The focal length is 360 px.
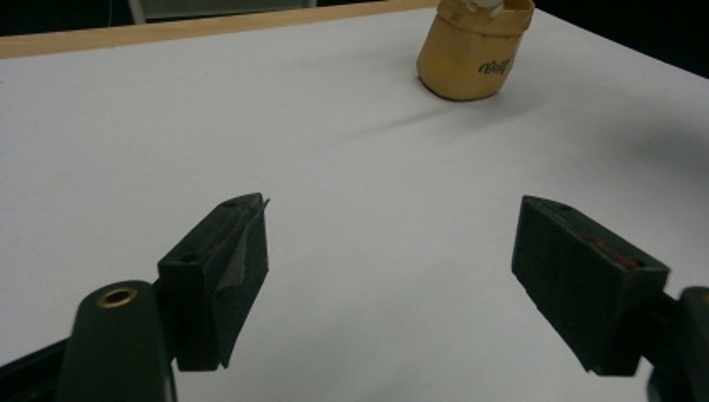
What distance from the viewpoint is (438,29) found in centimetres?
30.6

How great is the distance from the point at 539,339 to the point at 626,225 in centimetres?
12.4

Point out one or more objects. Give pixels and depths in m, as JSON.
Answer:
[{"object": "cup", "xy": [474, 52], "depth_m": 0.294}]

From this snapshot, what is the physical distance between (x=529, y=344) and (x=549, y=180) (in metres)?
0.14

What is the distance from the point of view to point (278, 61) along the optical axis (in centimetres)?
34.2

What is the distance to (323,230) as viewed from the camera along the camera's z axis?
0.20 metres

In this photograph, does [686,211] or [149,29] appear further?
[149,29]

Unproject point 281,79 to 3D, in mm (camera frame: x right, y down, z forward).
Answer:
(-64, -106, 317)

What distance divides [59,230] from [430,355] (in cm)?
19.2

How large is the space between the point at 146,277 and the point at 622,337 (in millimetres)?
181

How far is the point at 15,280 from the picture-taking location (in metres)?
0.16

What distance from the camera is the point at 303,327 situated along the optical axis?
0.534 feet

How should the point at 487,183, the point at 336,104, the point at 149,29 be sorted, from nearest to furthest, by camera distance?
the point at 487,183 < the point at 336,104 < the point at 149,29

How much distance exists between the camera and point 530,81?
379 mm

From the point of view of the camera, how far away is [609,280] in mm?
69

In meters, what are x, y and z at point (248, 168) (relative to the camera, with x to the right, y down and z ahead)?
(-0.068, -0.021, 0.232)

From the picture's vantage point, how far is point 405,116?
299 millimetres

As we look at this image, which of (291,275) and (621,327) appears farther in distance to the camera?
(291,275)
